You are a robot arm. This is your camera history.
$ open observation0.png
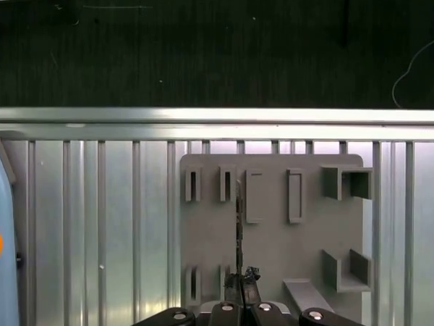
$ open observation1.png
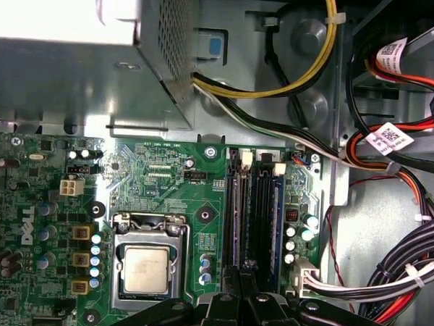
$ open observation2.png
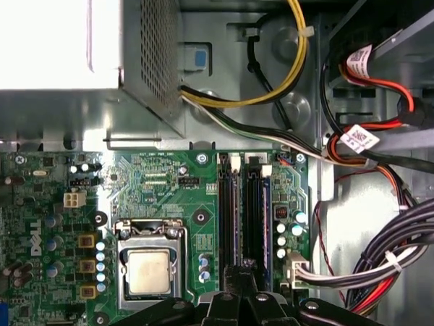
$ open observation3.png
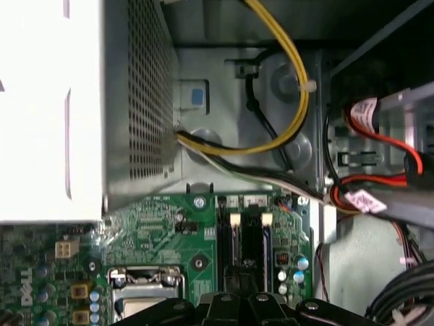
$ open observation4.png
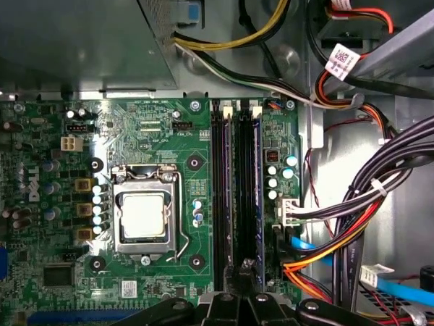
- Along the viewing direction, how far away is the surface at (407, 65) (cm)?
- 13.8 centimeters
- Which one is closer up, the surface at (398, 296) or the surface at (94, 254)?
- the surface at (398, 296)
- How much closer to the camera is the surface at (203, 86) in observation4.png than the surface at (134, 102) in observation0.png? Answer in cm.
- 90.3 centimeters
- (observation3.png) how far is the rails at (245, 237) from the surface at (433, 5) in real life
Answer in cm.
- 15.5 centimeters
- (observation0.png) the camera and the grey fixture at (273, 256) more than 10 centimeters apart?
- yep
